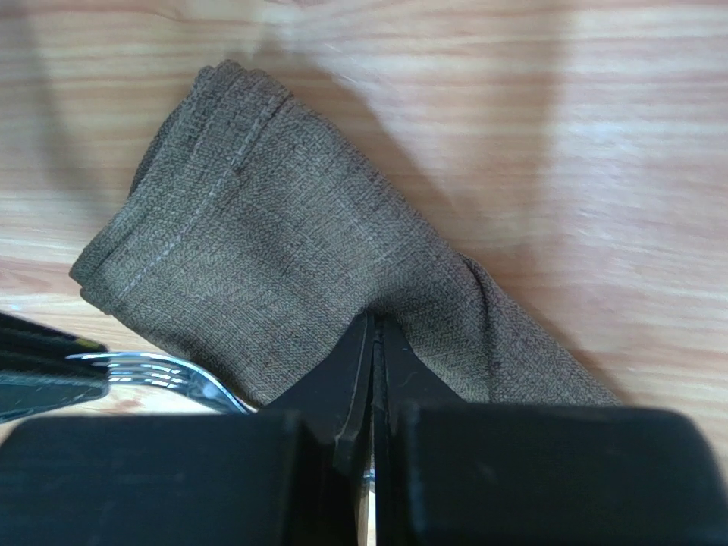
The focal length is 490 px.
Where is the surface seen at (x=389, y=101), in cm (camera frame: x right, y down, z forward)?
(0.7, -4.4, 12.6)

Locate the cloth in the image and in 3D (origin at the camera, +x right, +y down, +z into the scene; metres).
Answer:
(269,251), at (-0.027, -0.006, 0.143)

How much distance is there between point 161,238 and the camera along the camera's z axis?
14.5 cm

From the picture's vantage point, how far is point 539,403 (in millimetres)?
145

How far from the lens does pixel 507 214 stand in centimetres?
13.2

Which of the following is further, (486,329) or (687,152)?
(486,329)

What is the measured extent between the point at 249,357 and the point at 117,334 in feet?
0.222

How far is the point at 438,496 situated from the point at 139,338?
183mm

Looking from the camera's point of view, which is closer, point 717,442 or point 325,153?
point 325,153

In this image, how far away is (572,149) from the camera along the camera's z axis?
0.394 feet

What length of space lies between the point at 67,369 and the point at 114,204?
0.057m

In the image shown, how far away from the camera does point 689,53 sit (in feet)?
0.345

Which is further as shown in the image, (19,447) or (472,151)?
(472,151)

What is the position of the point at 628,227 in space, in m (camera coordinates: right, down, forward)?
(0.069, -0.012, 0.125)

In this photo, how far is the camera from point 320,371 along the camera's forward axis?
10.0 cm

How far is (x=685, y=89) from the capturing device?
10.8cm

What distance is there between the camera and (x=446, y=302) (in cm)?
13.7

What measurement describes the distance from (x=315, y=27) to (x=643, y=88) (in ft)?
0.262
